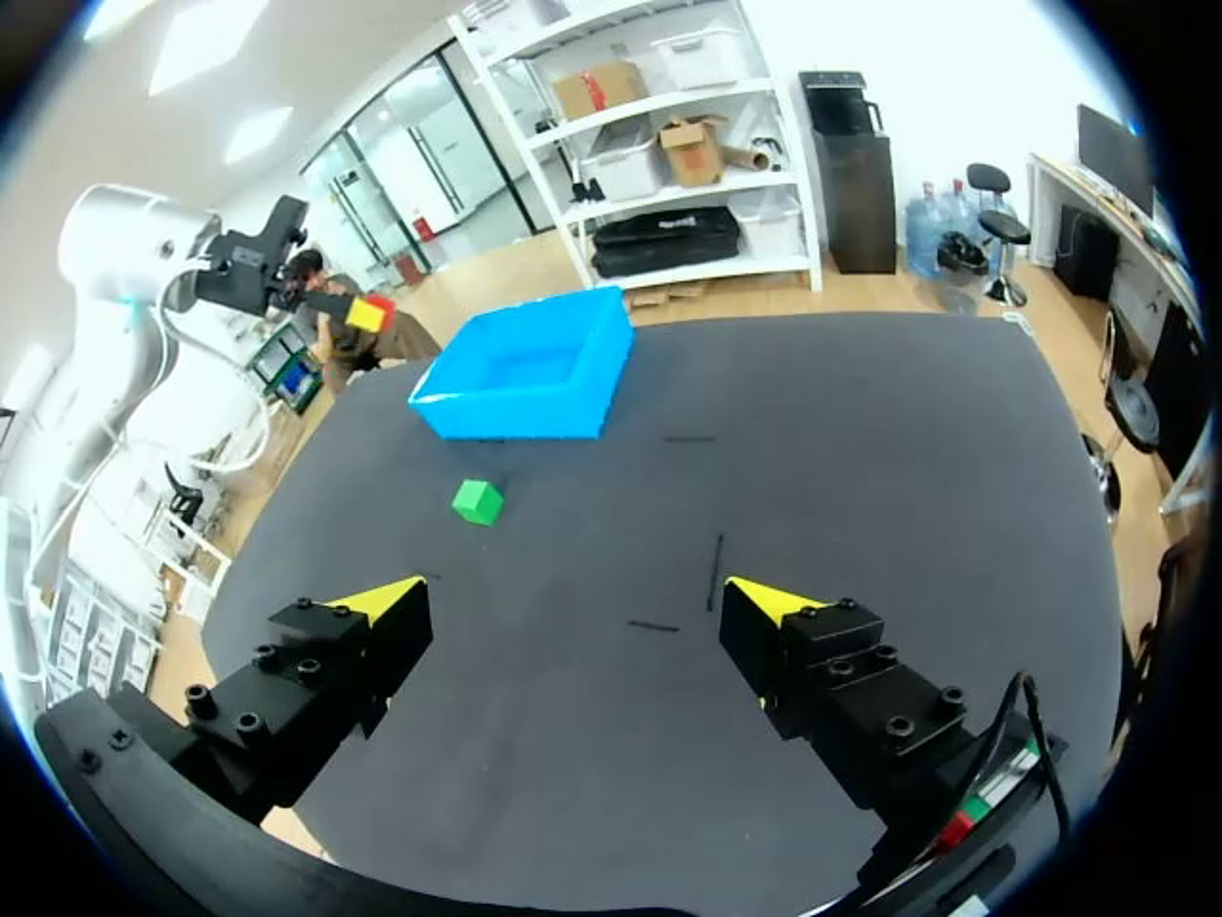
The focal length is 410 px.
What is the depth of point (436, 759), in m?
0.23
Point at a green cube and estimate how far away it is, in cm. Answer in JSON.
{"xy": [478, 501], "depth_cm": 35.4}
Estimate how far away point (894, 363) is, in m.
0.30
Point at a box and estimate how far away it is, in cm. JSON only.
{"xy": [527, 365], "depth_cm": 51.8}
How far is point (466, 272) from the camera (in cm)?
340.4
